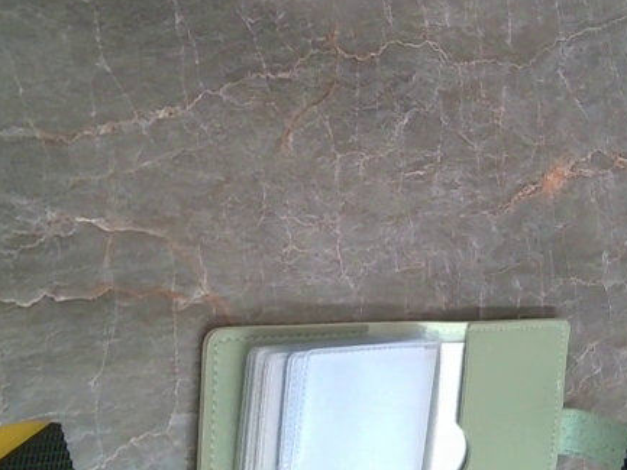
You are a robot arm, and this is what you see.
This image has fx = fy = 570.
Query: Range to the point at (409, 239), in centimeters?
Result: That's 20.5 centimeters.
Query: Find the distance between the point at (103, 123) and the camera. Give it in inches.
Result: It's roughly 6.1 inches from the lens.
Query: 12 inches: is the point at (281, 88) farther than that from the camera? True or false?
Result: false
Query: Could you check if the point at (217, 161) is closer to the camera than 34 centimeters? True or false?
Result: true
